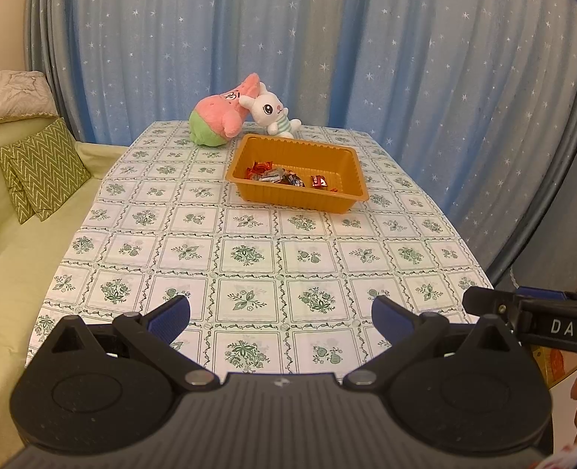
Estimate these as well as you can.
What is the depth value of the spot at column 45, row 189?
Options: 19.6 inches | 33.6 inches | 57.5 inches | 11.5 inches
Answer: 33.6 inches
How far does the spot at column 413, row 87 lie from the point of view of this shot?
Options: 64.7 inches | 119.6 inches | 35.0 inches
Answer: 35.0 inches
How far into the scene is the spot at column 259, row 241, counting from the camera?
Options: 8.0 inches | 18.6 inches | 12.2 inches
Answer: 18.6 inches
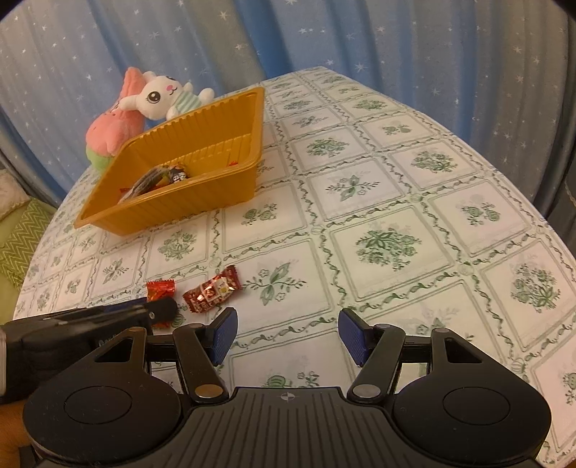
What is the depth value of the spot at column 284, row 36?
Options: 46.0 inches | 23.1 inches
Answer: 23.1 inches
How far does the spot at column 253, row 133 lie from the point of view of this shot?
Options: 10.3 inches | 5.8 inches | 3.2 inches
Answer: 10.3 inches
How far into the scene is the spot at column 485, row 302, counting from the camera?
Options: 9.6 inches | 6.0 inches
Answer: 6.0 inches
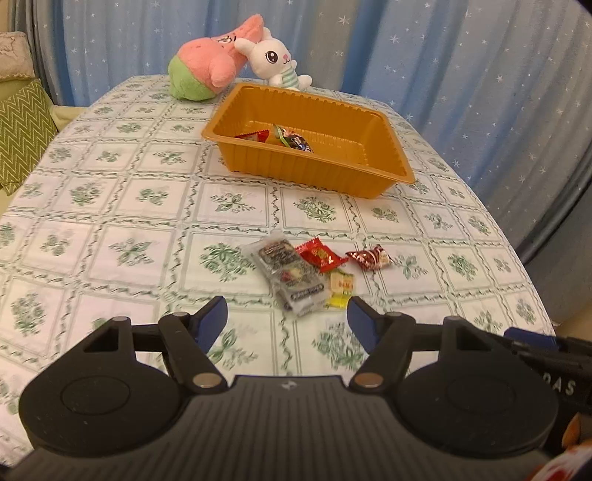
What is the depth value of the spot at column 112, row 234?
Options: 9.9 inches | 5.1 inches
Answer: 9.9 inches
How far does the spot at column 251, row 297 lie from the point of view of this shot?
Options: 18.8 inches | 9.5 inches
Answer: 9.5 inches
How far into the scene is the spot at column 201, row 156, counting from the camera?
Options: 62.6 inches | 30.3 inches | 14.7 inches | 7.1 inches
Answer: 14.7 inches
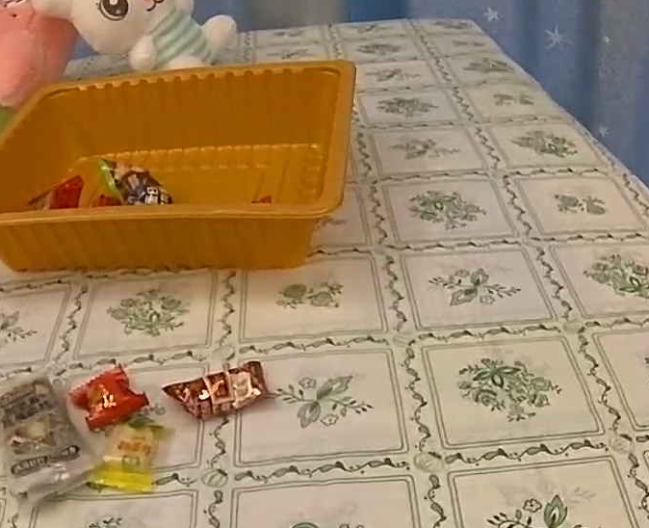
What is the depth value of the spot at column 473, row 110?
Options: 52.7 inches | 236.0 inches | 111.5 inches | 24.9 inches
Answer: 24.9 inches
How far does the spot at column 475, row 350 lie from the point of view of this shot?
Options: 9.4 inches | 15.3 inches | 5.7 inches | 3.5 inches
Answer: 15.3 inches
How far into the scene is the spot at column 131, row 214, counting from the camera?
Options: 23.7 inches | 16.2 inches | 11.1 inches
Answer: 16.2 inches
